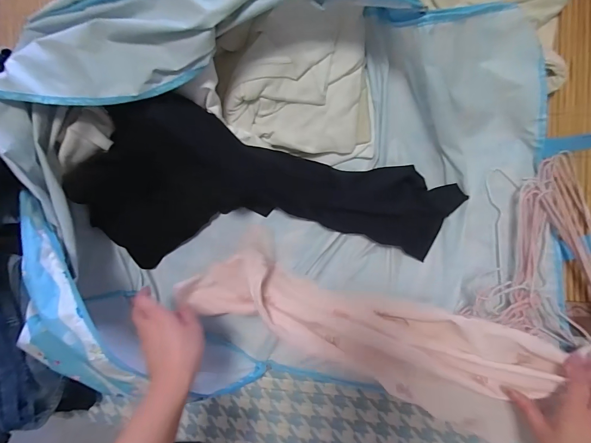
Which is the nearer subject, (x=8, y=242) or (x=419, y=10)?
(x=419, y=10)

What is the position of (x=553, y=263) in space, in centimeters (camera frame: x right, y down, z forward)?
(40.6, 6.6, 53.4)

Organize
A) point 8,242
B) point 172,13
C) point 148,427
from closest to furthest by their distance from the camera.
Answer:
point 148,427 < point 172,13 < point 8,242

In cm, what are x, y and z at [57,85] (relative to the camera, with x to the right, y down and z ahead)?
(-28.2, -16.1, 40.3)

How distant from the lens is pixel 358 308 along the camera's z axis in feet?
1.759

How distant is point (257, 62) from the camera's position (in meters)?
0.469

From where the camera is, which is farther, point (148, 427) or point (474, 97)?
point (474, 97)

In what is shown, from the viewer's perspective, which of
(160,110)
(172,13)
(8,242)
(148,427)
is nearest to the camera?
(148,427)

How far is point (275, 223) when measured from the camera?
58.2 centimetres

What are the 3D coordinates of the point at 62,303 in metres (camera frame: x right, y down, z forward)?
(-0.289, 0.102, 0.422)

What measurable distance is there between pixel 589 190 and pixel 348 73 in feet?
1.407

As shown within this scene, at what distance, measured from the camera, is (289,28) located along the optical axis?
0.454 metres

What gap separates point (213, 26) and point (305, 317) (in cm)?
40.4

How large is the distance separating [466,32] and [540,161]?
238mm

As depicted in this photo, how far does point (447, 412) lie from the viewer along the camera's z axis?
0.545 metres

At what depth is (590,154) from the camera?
0.540 metres

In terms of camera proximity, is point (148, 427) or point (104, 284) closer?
point (148, 427)

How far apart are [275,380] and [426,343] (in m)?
0.255

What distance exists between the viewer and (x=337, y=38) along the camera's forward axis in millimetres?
468

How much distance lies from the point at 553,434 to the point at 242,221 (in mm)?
516

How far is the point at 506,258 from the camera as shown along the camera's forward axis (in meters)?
0.546

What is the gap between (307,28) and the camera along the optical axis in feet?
1.495

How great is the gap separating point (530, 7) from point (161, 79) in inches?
21.85
